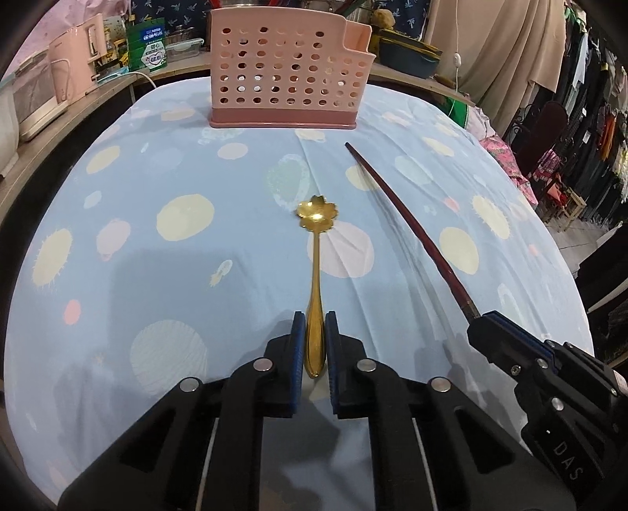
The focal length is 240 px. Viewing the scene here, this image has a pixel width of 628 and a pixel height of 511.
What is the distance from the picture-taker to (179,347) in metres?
0.109

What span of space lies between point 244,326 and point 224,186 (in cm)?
11.6

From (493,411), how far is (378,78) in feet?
2.622

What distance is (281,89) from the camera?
218 millimetres

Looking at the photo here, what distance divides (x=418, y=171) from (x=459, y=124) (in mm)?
817

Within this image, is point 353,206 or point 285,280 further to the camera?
point 353,206

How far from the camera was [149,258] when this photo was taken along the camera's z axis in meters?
0.135

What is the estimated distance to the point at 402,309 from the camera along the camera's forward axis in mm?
141

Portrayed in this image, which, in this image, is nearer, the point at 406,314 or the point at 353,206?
the point at 406,314

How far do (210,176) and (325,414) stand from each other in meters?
0.194

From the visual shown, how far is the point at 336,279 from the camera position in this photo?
14.8cm

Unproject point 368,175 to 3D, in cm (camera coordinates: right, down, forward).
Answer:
(5.1, -7.5, 21.5)

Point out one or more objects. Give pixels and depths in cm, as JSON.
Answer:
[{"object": "cloth-covered counter", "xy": [156, 275], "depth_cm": 12.9}, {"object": "pink basket", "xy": [288, 79], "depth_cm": 20.9}]

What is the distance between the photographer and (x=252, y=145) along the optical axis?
22.0 centimetres

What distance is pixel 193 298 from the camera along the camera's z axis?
4.96 inches

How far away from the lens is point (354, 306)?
0.138 meters

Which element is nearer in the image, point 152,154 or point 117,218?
point 117,218

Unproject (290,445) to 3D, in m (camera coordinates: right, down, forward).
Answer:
(-0.012, 0.092, 0.090)
